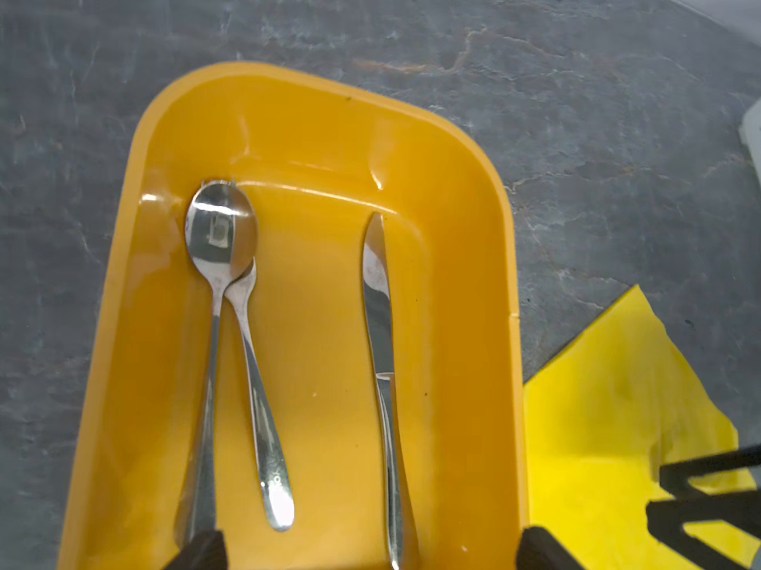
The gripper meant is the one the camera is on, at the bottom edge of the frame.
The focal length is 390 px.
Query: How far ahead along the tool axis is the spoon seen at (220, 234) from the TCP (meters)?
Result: I'd say 0.13 meters.
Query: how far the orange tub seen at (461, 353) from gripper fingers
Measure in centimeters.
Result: Distance is 13 centimeters.
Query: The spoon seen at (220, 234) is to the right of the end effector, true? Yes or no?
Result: no
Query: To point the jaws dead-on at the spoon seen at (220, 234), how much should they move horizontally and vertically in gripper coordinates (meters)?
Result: The gripper should go 0.07 meters to the left and 0.04 meters up.
